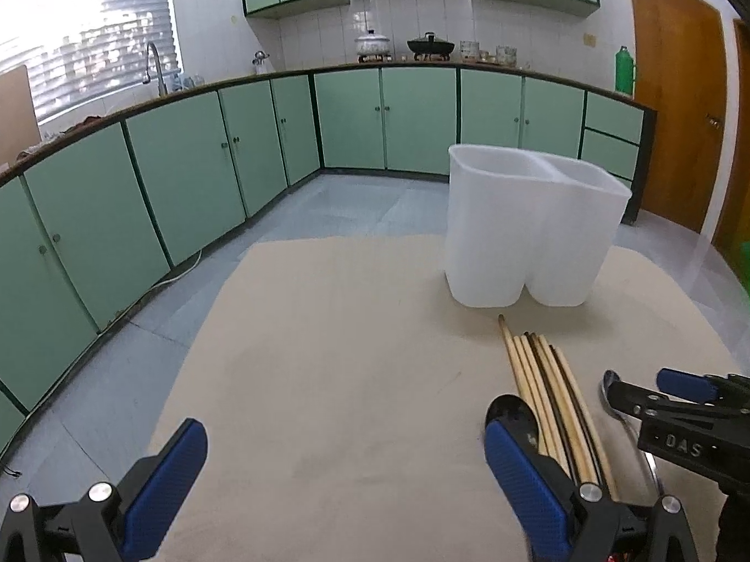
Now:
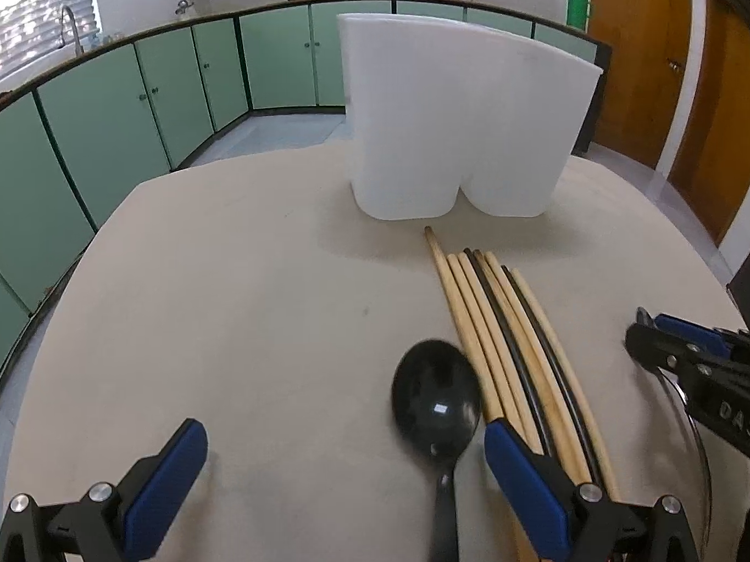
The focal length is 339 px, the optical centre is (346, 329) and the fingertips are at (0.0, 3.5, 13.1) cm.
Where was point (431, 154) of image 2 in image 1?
[509, 265]
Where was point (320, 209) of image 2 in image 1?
[419, 294]
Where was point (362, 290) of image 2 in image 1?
[456, 360]
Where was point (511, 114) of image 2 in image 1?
[564, 234]
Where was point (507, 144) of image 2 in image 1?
[560, 255]
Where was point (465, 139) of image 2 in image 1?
[532, 254]
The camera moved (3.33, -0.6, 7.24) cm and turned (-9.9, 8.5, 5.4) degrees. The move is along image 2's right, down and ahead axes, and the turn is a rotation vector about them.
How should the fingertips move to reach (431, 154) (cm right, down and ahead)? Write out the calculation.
Match in image 1: (509, 265)
Lens distortion: too large to triangulate
Estimated depth ≈ 15.2 cm
Right of the camera ≈ 4.3 cm
Down from the camera ≈ -8.9 cm
From the fingertips = (right, down, depth) - fingertips = (4.3, -8.9, 15.2) - (0.0, 3.5, 13.1) = (4.3, -12.4, 2.1) cm
If I closed now, would that point be between the fingertips? no
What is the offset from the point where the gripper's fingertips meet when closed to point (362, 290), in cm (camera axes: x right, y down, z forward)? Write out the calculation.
Match in image 1: (456, 360)
Lens distortion: too large to triangulate
Estimated depth ≈ 16.1 cm
Right of the camera = (x - centre x) · depth / focal length = (362 - 346) · 16.1 / 339 = 0.8 cm
Down from the camera = (y - centre y) · depth / focal length = (290 - 329) · 16.1 / 339 = -1.9 cm
From the fingertips = (right, down, depth) - fingertips = (0.8, -1.9, 16.1) - (0.0, 3.5, 13.1) = (0.8, -5.4, 3.0) cm
If I closed now, would that point be between the fingertips? no
